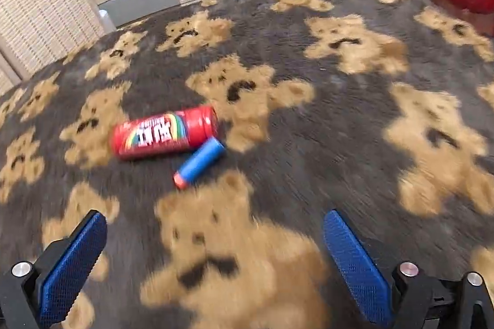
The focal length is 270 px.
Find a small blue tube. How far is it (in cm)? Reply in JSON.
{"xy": [200, 162], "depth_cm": 20.2}
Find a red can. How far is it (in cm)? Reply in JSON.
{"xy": [165, 133], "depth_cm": 21.8}
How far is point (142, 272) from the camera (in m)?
0.170
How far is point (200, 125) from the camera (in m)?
0.214
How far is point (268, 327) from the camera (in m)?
0.125
